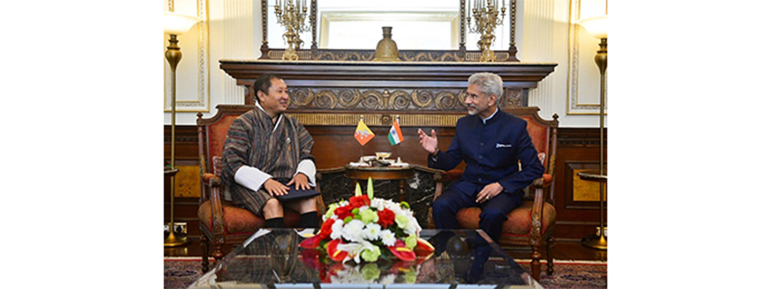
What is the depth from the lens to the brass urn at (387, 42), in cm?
447.3
